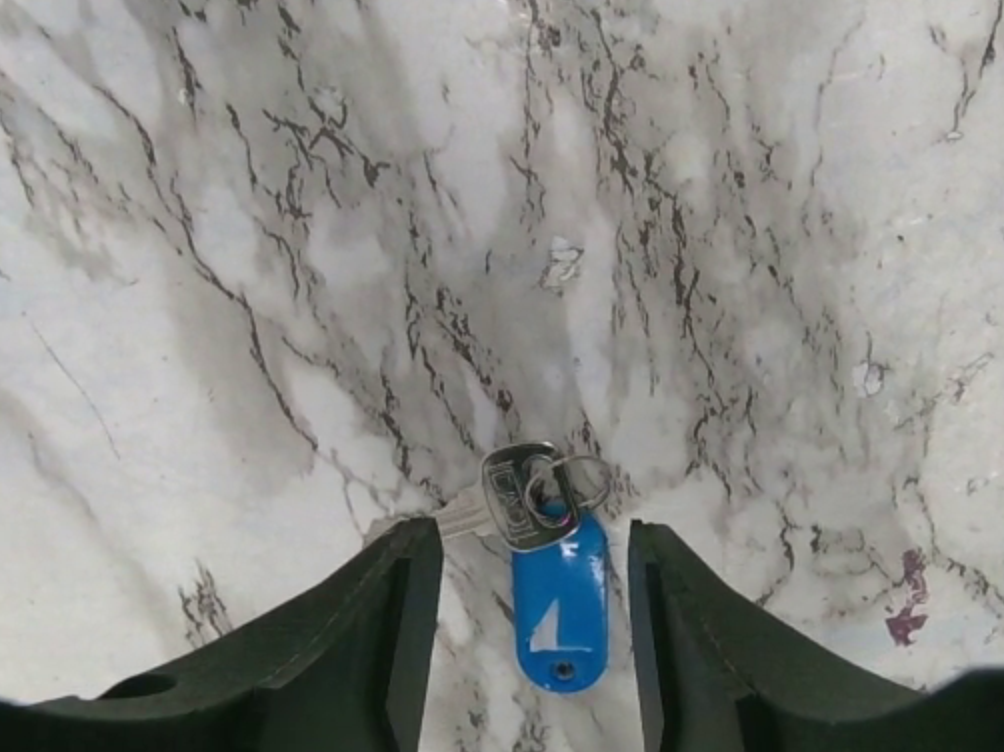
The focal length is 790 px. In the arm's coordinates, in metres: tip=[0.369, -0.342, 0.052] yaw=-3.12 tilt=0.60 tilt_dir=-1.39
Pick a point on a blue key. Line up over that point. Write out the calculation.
Blue key: pixel (559, 583)
Spot straight below the gripper: (551, 493)
Offset right in the picture ~ 0.002 m
Offset up in the picture ~ -0.021 m
Picture right, in the arm's axes = (cos(yaw), sin(yaw)) = (cos(-3.12), sin(-3.12)) = (-1.000, -0.022)
Picture up, in the arm's axes = (-sin(yaw), cos(yaw)) = (0.022, -1.000)
Move = offset right * picture right + offset up * picture up = 0.002 * (-1.000, -0.022) + (-0.021) * (0.022, -1.000) = (-0.002, 0.021) m
Target = tip + move = (0.369, -0.342) + (-0.002, 0.021) = (0.367, -0.321) m
Distance to move = sqrt((-0.002)**2 + 0.021**2) = 0.021 m
Lined up before moving (within 0.02 m)? 0.021 >= 0.02, so no
